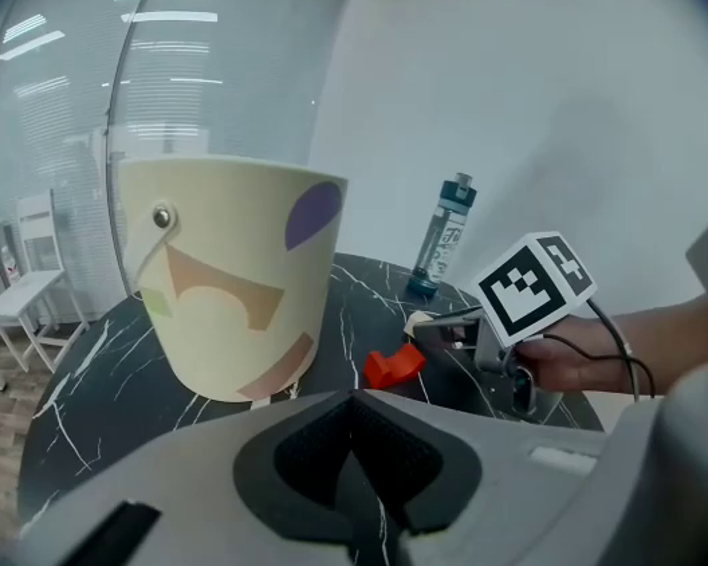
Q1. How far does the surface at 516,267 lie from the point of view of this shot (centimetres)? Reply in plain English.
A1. The surface at 516,267 lies at roughly 14.0 cm from the camera.

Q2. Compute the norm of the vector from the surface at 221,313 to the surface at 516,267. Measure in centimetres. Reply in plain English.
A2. The real-world distance between the surface at 221,313 and the surface at 516,267 is approximately 21.4 cm.

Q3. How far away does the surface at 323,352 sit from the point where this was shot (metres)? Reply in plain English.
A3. In this image, the depth of the surface at 323,352 is roughly 0.233 m.

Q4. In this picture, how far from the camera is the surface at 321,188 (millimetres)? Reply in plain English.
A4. From the viewpoint of this photo, the surface at 321,188 is 108 mm away.

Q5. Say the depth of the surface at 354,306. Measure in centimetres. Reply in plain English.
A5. Looking through the camera, the surface at 354,306 is about 33.5 cm away.

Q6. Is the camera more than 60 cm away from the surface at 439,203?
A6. Nope

